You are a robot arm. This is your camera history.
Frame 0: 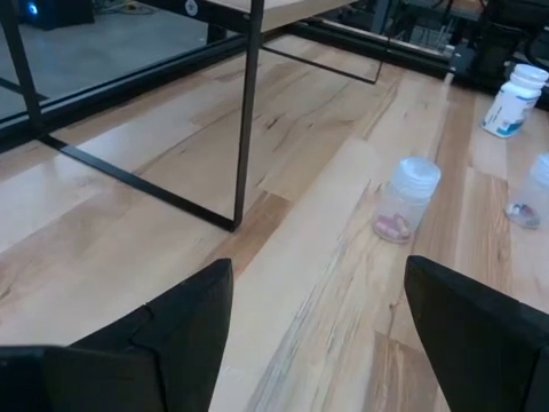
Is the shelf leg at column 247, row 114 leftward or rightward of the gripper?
My answer: left.
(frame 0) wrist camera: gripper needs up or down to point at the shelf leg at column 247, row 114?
Up, toward the shelf leg at column 247, row 114.
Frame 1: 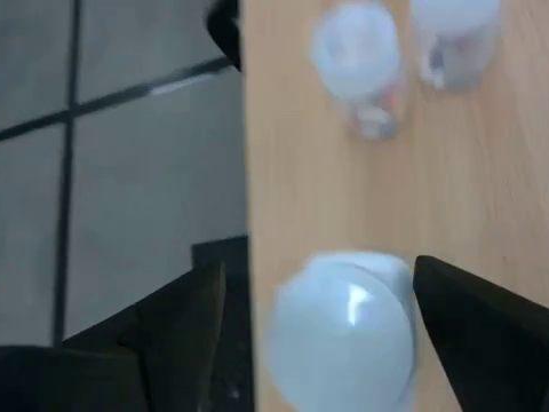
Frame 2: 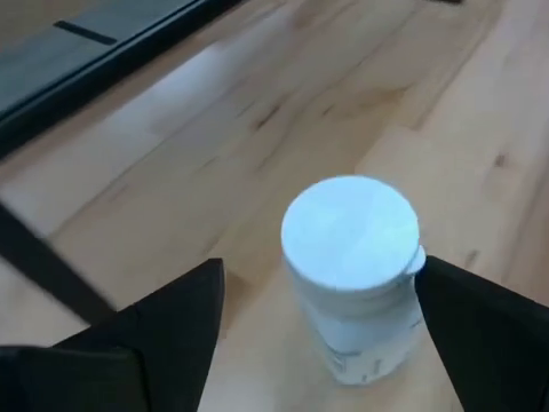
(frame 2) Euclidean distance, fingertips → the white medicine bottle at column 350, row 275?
It's 0.6 inches.
